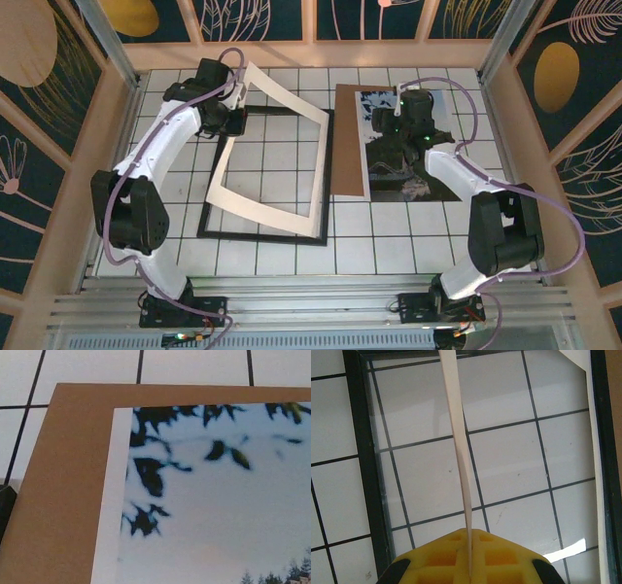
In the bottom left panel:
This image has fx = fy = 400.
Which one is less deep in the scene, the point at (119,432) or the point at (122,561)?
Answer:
the point at (122,561)
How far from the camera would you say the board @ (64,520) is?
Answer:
~29.1 centimeters
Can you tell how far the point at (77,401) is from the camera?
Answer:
~35.7 centimeters
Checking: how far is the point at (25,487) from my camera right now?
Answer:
~31.1 centimeters
